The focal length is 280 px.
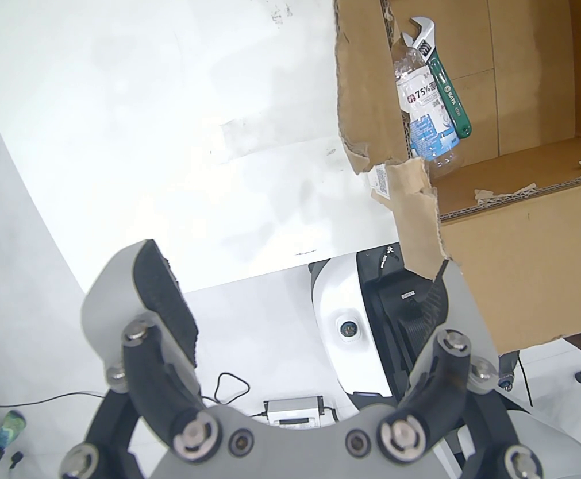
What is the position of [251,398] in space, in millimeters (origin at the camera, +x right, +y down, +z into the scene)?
(-188, 773, 1295)

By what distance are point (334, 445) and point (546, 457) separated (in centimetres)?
54.8

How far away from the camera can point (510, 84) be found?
0.33 metres

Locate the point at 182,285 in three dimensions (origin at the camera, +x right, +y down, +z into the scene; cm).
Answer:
(-17.1, 7.3, 43.7)

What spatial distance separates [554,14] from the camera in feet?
0.97

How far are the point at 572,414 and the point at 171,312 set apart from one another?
2.24 meters

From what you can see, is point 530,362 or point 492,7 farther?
point 530,362

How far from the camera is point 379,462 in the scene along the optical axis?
0.06 m

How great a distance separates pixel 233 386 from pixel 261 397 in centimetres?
14.7

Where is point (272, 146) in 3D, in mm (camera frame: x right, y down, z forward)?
(-23, -123, 367)

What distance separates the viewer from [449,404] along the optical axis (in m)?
0.07

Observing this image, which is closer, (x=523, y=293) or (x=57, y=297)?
(x=523, y=293)

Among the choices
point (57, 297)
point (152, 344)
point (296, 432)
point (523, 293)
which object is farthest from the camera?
point (57, 297)

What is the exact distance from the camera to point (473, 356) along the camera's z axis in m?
0.08

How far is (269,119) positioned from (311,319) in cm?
95.7

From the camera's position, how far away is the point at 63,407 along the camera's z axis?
1.34 meters

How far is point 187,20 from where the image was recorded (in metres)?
0.32

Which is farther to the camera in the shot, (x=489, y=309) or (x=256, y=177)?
(x=256, y=177)

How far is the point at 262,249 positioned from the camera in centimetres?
41.4

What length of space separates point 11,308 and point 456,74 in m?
1.77

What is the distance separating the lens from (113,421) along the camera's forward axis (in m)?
0.07

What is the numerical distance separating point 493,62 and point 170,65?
0.40 metres

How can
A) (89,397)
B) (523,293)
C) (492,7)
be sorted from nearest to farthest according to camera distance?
(523,293), (492,7), (89,397)
